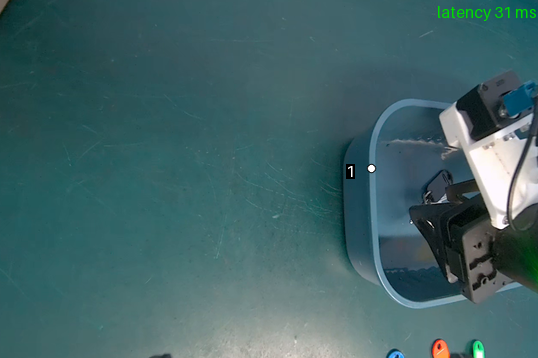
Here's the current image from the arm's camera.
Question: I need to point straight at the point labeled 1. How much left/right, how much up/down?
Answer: right by 1.8 inches, then up by 0.1 inches

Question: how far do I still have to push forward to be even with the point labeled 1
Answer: about 5.5 inches

